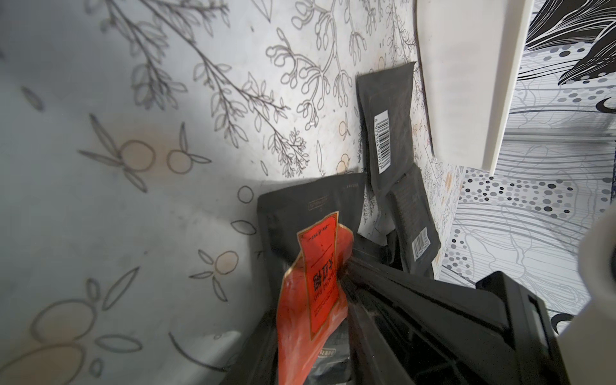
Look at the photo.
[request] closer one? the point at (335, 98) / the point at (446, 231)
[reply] the point at (335, 98)
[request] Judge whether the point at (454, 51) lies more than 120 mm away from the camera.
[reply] yes
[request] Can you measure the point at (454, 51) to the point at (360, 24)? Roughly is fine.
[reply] about 93 mm
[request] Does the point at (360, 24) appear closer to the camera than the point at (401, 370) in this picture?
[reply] no
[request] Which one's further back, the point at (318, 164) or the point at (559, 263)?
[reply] the point at (559, 263)
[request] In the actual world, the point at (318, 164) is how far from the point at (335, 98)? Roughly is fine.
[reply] about 31 mm
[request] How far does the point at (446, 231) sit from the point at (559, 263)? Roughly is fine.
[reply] about 316 mm
